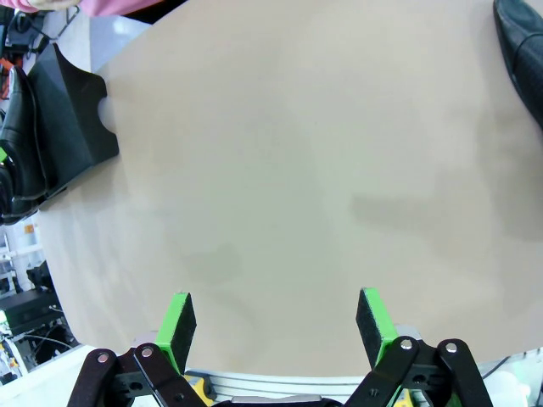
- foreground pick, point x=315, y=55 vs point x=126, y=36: point x=315, y=55
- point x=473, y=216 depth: 28.5 centimetres
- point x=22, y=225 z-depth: 251.0 centimetres
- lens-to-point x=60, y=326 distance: 250.5 centimetres
